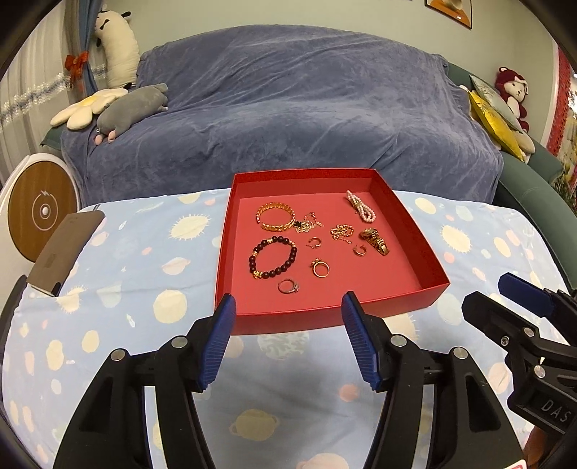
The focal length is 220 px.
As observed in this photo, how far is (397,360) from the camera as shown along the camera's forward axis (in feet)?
0.217

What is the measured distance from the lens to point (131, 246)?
0.289 metres

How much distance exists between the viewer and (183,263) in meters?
0.273

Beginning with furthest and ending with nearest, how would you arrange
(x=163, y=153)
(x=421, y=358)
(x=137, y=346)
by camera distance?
(x=163, y=153) > (x=137, y=346) > (x=421, y=358)

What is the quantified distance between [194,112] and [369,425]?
1128 millimetres

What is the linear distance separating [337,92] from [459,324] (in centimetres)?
108.9

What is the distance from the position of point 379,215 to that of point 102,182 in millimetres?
1104

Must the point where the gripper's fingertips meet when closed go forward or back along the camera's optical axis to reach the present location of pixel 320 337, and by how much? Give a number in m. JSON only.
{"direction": "forward", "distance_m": 0.080}

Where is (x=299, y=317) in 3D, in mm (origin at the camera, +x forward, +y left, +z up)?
(190, -8, -66)

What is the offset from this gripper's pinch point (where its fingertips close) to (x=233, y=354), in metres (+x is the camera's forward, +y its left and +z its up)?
(0.067, 0.055, -0.076)

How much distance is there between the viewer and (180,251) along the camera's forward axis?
0.939ft

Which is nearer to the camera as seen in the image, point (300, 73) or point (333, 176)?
point (333, 176)

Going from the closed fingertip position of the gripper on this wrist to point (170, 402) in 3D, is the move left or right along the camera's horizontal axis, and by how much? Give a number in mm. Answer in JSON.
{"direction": "left", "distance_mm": 34}

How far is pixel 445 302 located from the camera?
23.1cm

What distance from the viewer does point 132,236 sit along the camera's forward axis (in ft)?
1.003

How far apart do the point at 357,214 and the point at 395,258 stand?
0.323 ft

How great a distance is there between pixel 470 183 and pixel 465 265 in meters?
0.813

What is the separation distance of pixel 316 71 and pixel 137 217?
105.6 centimetres

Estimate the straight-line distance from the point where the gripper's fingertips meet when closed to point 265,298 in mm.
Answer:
118

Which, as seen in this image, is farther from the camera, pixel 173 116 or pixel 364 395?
pixel 173 116

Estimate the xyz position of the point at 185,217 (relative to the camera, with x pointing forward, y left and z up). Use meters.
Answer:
(0.338, 0.172, 0.042)

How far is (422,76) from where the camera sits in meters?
0.894

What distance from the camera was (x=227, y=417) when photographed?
15.1cm

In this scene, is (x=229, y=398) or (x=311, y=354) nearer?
(x=229, y=398)

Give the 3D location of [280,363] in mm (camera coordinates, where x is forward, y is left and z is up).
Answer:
(192, 9, -116)

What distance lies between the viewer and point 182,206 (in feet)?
1.166

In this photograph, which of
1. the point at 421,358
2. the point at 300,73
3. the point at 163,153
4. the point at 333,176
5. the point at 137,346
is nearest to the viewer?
the point at 421,358
